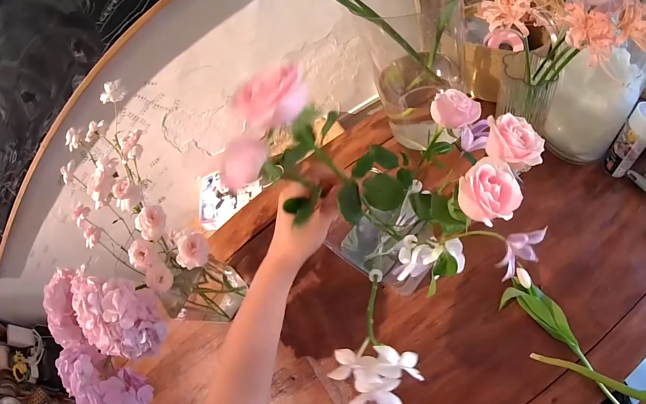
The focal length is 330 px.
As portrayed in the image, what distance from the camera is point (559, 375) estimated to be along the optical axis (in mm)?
434

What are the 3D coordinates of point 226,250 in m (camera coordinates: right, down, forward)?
(-0.281, 0.125, 0.902)

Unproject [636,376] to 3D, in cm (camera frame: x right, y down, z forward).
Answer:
(132.0, 73.1, 76.8)

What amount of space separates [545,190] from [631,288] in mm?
300

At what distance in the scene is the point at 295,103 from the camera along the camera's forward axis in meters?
0.222

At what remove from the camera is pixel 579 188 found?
57.2cm

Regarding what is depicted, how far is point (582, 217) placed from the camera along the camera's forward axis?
549 mm

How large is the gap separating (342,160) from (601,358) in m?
0.766

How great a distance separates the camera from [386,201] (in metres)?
0.304

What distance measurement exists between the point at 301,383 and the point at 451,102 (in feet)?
2.082

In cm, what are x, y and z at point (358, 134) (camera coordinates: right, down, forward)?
(9.0, -18.2, 87.4)

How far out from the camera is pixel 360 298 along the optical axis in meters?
0.680

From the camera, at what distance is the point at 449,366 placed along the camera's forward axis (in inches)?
21.12

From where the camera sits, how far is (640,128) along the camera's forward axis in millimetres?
405

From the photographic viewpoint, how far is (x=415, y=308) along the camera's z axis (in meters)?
0.615

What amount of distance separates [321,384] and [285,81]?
2.071 feet

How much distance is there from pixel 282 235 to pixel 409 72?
0.613m
